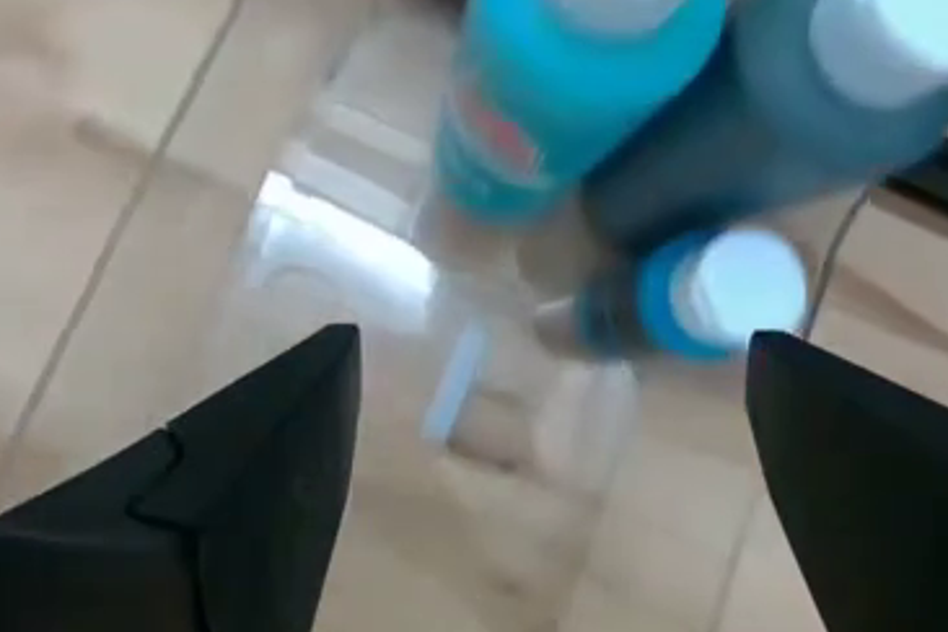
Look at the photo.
Starting at the light blue bottle at 560,45 in the picture, which horizontal direction leads toward the grey bottle at 845,86, left or right?
right
Dragging a cursor across the photo from the right edge to the left edge, which would it pass first, the grey bottle at 845,86 or the light blue bottle at 560,45?
the grey bottle
